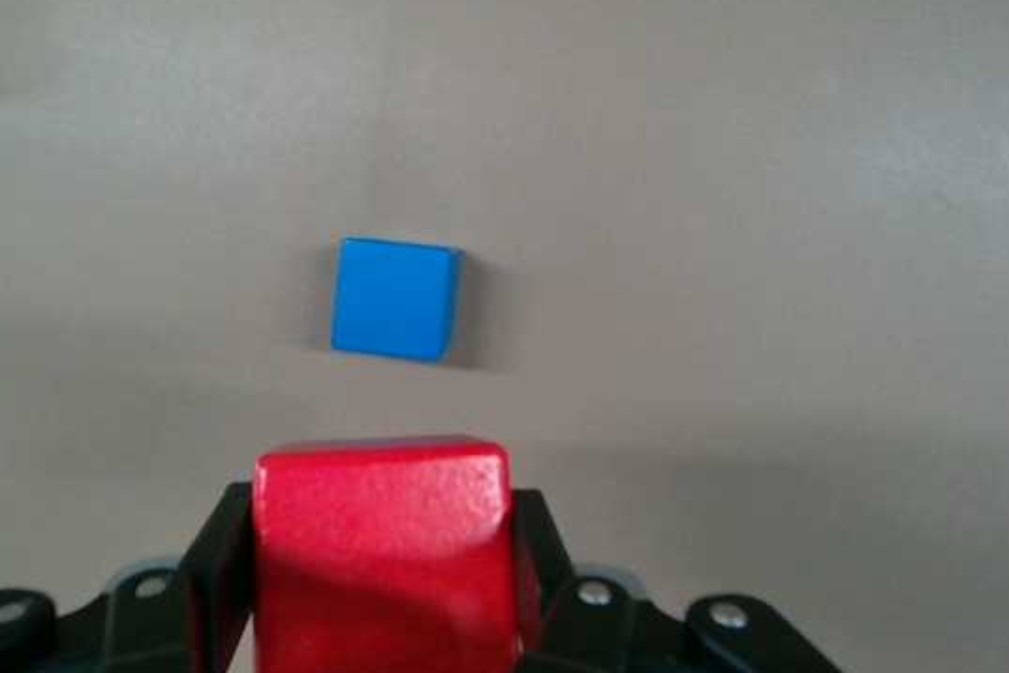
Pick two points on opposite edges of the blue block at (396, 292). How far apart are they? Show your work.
Actual span ≈ 4.9 cm
Endpoints: (388, 356), (403, 242)
Apparent span = √((403 − 388)² + (356 − 242)²) = 115 px
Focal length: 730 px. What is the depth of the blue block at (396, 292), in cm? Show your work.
Distance from the camera = focal length × actual span ÷ apparent span = 730 × 4.9 ÷ 115 = 31.1 cm
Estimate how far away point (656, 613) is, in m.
0.12
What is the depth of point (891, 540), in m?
0.34
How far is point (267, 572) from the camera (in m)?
0.14
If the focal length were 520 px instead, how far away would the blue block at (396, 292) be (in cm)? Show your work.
Distance from the camera = focal length × actual span ÷ apparent span = 520 × 4.9 ÷ 115 = 22.2 cm
